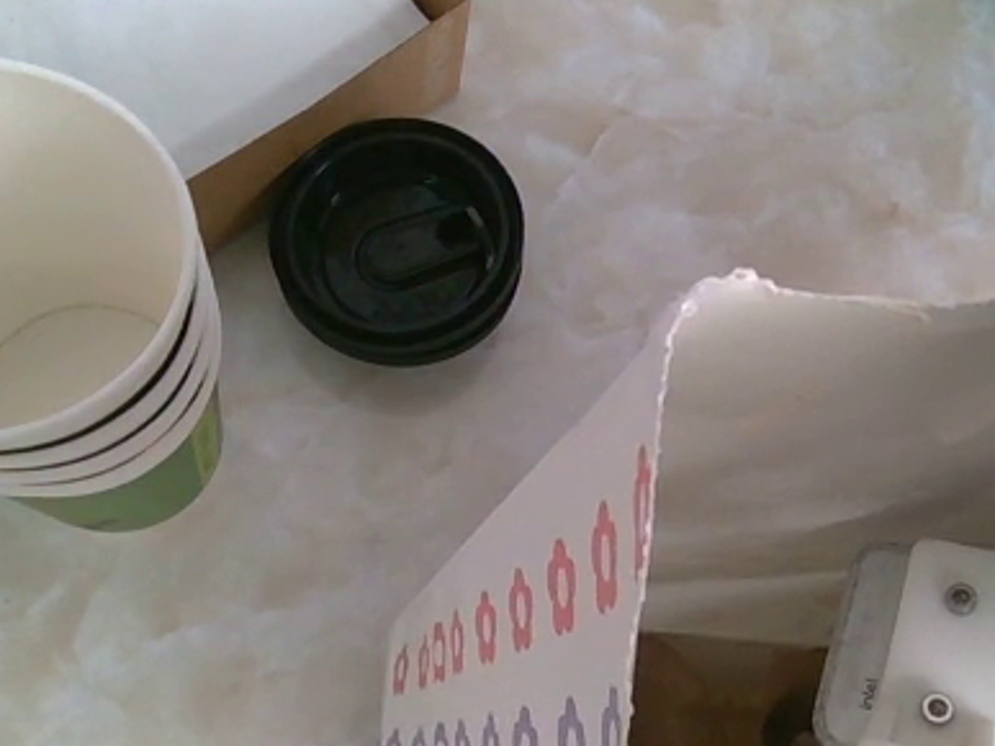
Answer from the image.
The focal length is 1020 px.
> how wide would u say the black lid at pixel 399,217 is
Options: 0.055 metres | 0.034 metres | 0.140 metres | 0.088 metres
0.088 metres
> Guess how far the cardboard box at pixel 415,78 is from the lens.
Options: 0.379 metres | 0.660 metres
0.379 metres
